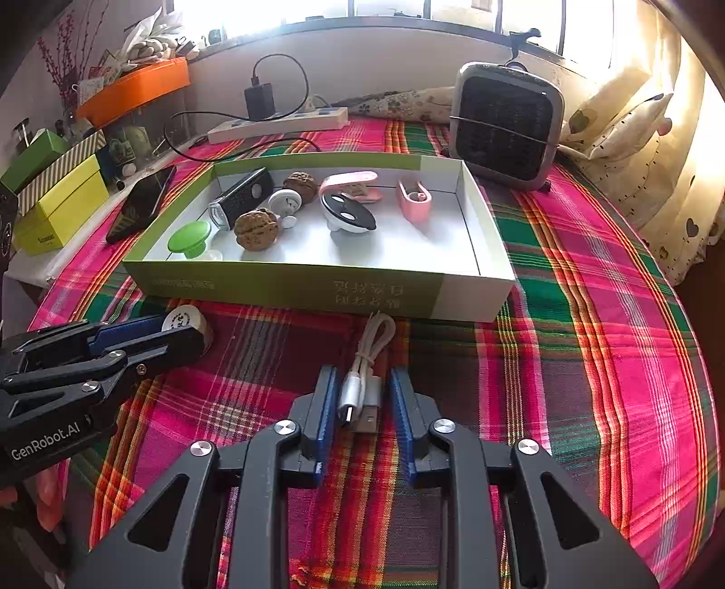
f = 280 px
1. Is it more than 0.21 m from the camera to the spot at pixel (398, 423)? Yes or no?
no
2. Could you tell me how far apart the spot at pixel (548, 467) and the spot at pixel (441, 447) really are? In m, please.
around 0.033 m
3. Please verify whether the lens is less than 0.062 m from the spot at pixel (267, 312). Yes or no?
no
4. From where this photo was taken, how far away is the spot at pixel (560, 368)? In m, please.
around 0.125 m
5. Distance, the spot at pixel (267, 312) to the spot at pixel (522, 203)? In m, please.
around 0.257 m
